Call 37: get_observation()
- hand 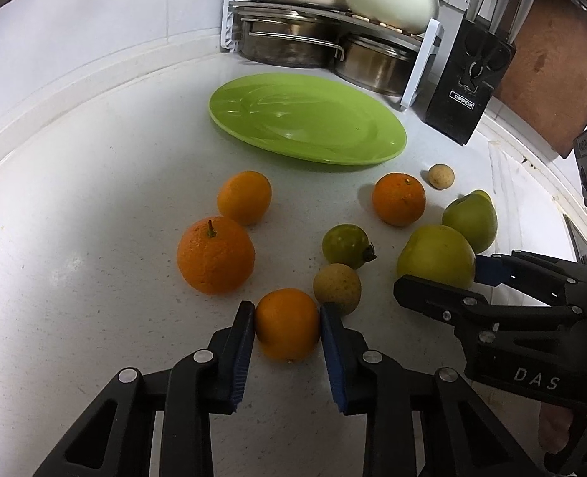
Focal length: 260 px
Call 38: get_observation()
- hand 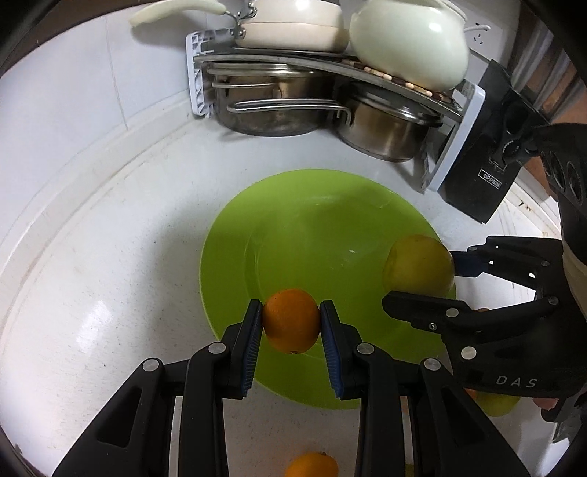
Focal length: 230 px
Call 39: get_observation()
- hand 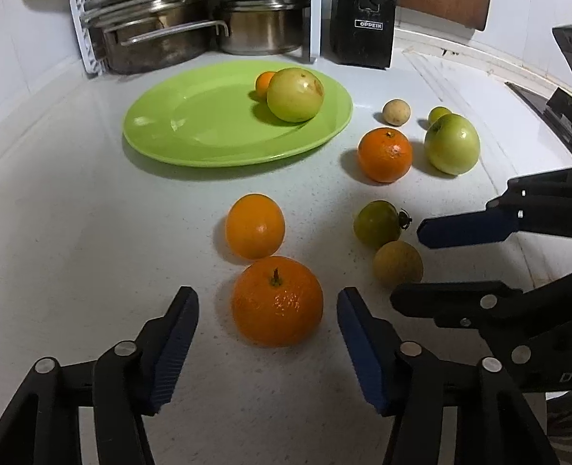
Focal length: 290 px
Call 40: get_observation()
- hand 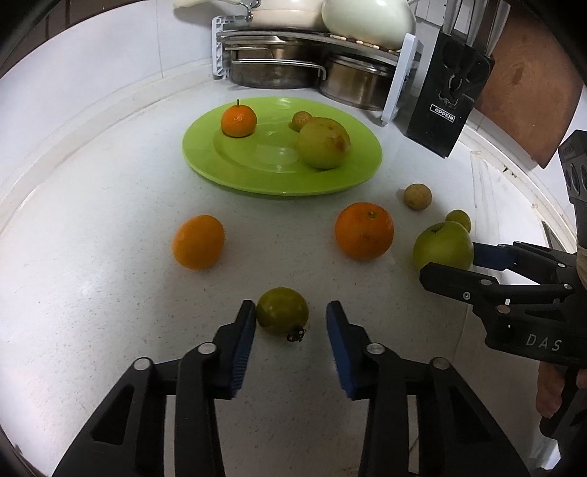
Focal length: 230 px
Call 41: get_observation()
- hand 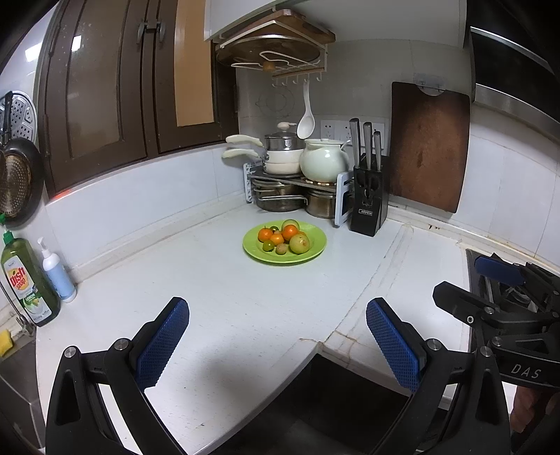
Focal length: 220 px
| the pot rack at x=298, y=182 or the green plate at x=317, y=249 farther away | The pot rack. |
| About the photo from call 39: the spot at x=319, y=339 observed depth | 5.4 in. |
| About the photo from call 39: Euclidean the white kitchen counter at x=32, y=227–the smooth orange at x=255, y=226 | 7.6 in. |
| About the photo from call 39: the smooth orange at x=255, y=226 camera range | 5.8 in. |
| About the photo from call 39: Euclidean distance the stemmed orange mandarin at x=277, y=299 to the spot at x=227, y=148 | 5.7 in. |
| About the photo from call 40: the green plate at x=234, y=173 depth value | 7.2 in. |
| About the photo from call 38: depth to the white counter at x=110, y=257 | 6.8 in. |
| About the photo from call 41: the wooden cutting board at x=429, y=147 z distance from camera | 19.7 in. |
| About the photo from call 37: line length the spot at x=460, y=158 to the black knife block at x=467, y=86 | 4.8 in. |
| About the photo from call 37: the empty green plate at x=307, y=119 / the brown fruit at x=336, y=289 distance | 8.1 in. |
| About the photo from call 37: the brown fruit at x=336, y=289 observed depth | 5.0 in. |
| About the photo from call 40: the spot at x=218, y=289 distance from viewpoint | 5.5 in. |
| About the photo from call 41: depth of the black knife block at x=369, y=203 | 22.5 in. |
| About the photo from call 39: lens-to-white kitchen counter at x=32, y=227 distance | 6.8 in. |
